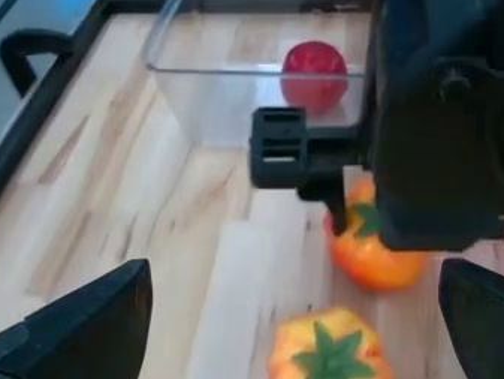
From the hand's current position, the green leaf located at (x=364, y=208) is to the right.
For the fingertips to be even with the green leaf located at (x=364, y=208), the arm must advance 8.8 inches.
